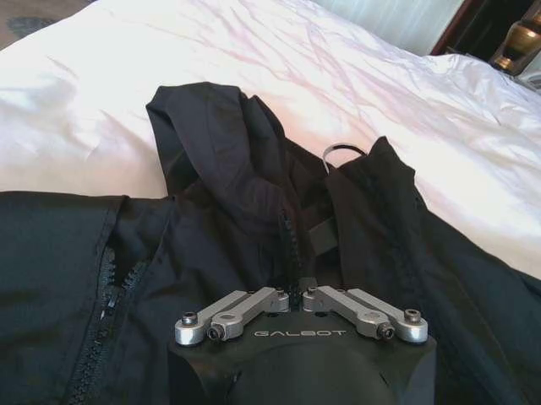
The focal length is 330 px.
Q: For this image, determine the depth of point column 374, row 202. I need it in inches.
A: approx. 12.0 in
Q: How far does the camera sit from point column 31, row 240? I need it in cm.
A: approx. 18.6 cm
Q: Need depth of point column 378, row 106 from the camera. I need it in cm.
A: approx. 64.8 cm
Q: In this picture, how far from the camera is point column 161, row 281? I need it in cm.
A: approx. 19.7 cm
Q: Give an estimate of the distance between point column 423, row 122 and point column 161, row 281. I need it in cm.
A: approx. 63.5 cm
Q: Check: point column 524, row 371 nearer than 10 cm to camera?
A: no
